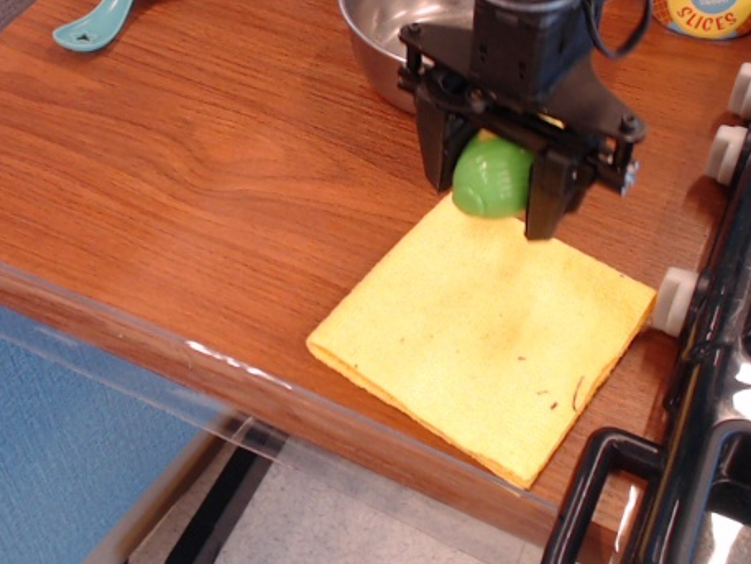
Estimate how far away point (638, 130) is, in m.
0.345
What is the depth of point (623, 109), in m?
0.353
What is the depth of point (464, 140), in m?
0.411
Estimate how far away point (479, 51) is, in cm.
35.7
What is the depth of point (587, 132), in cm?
36.1
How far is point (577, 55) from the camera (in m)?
0.369
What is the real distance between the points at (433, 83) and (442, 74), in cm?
0.5
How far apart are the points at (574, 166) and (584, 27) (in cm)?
5.1
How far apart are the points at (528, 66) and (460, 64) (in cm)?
3.4
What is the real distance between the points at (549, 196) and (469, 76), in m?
0.054
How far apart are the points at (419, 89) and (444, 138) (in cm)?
2.3
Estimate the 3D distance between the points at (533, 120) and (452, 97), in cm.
3.3
